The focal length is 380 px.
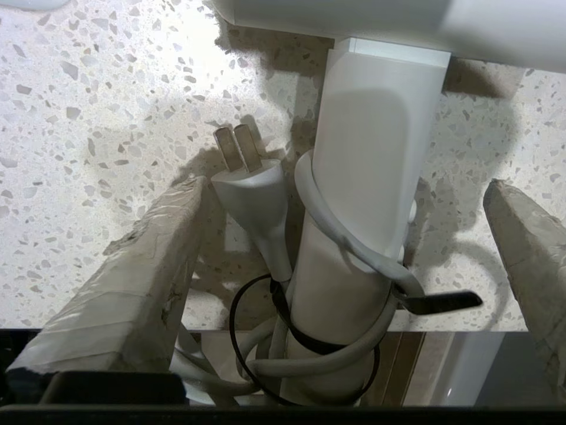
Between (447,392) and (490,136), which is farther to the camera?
(447,392)

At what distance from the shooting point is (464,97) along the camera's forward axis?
0.451ft

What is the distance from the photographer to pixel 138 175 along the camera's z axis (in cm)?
13.7

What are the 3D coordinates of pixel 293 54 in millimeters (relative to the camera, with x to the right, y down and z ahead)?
(4, -52, 125)

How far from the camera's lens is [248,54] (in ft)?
0.41

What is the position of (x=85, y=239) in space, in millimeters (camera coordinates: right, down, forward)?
(-72, 10, 146)

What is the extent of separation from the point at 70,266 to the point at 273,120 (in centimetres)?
9.4

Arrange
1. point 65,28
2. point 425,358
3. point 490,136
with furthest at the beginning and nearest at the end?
point 425,358, point 490,136, point 65,28

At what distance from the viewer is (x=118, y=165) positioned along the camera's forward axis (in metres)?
0.14

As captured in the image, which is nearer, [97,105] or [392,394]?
[97,105]

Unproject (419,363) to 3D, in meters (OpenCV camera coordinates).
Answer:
(0.205, 0.227, 0.549)

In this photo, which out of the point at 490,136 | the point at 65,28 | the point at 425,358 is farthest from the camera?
the point at 425,358

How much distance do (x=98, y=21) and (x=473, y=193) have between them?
149mm

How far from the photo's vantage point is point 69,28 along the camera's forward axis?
0.12 meters

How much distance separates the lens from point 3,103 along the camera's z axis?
0.12m

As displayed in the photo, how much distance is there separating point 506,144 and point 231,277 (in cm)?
12.8

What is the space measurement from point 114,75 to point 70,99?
0.02 metres

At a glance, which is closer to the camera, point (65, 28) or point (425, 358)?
point (65, 28)

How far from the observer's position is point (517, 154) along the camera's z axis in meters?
0.15

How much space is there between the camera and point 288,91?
0.13 m

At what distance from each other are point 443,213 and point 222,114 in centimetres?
9.9

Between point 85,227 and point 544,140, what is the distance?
0.599 feet

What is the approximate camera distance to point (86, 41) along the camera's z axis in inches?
4.71
